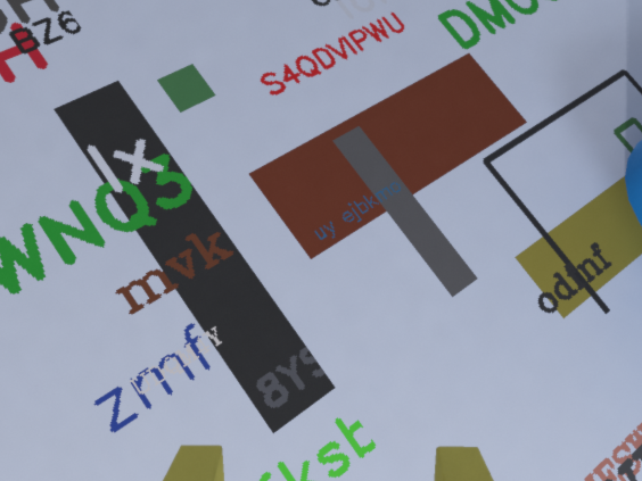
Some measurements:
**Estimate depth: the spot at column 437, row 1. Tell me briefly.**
Roughly 0.398 m.

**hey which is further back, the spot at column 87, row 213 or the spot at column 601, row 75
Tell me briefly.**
The spot at column 601, row 75 is further.

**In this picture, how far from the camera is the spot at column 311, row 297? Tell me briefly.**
I'd say 0.315 m.

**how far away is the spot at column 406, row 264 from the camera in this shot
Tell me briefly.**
It's about 0.331 m away.

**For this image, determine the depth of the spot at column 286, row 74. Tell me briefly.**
Depth: 0.357 m.

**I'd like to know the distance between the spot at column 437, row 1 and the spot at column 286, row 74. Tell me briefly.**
That's roughly 0.110 m.

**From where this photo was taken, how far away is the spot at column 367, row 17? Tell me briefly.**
Depth: 0.383 m.

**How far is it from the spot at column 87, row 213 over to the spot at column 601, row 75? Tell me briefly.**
roughly 0.303 m

